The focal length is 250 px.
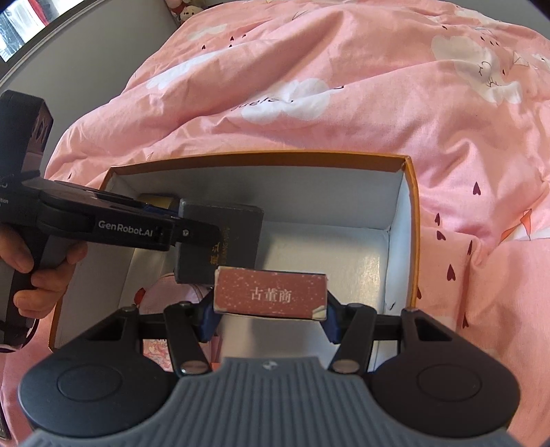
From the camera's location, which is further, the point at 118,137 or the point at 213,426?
the point at 118,137

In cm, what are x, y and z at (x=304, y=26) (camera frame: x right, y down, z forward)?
(5.1, -31.0, 29.5)

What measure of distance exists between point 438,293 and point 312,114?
23.9 centimetres

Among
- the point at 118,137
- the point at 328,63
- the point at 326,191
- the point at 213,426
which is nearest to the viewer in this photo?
the point at 213,426

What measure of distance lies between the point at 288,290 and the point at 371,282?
0.159m

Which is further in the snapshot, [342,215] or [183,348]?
[342,215]

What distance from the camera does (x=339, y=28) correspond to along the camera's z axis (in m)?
0.284

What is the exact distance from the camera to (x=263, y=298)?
0.105 metres

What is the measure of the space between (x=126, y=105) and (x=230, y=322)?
410 millimetres

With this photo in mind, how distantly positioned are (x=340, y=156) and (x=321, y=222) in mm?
107

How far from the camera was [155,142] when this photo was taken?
382 millimetres

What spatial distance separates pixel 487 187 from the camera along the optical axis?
0.667ft

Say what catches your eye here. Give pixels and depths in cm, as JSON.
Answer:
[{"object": "reddish box", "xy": [269, 293], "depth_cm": 10.5}, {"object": "bare white floor", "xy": [327, 251], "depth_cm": 26.1}]

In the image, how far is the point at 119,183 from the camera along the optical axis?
262 millimetres

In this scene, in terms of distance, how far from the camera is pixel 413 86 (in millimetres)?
240

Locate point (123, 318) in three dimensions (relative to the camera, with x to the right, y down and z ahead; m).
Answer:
(-0.051, 0.030, 0.075)

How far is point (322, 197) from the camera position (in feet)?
0.733

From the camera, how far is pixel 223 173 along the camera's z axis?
0.222 metres
